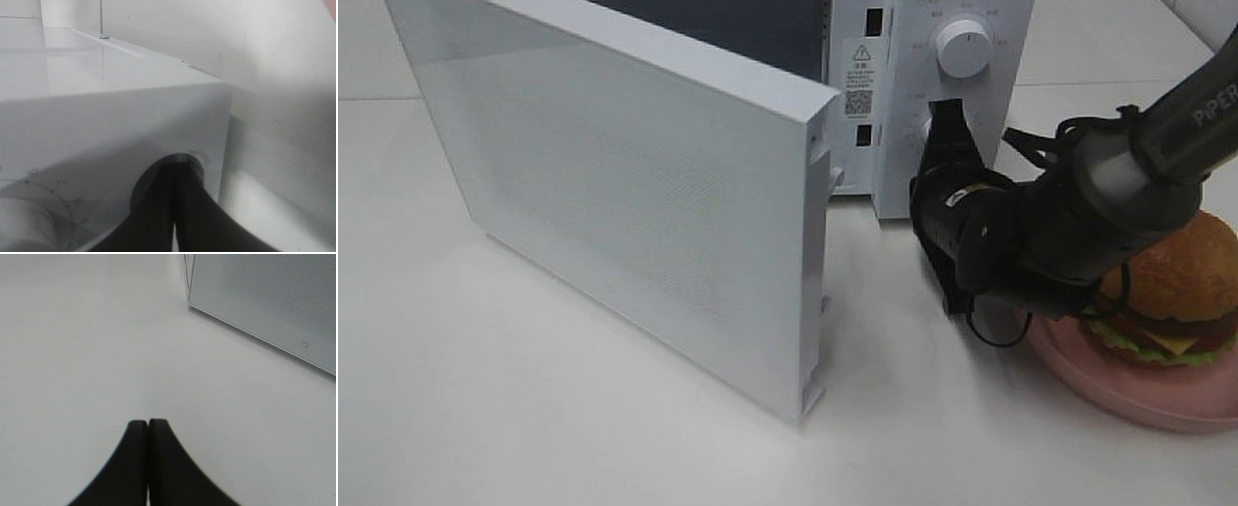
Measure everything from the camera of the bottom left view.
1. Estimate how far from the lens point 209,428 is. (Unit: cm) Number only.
41.4
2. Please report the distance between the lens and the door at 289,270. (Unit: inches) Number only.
14.9
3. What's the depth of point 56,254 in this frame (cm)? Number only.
62.6
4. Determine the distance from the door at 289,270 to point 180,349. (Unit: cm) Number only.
17.6
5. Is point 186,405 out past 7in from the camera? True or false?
True
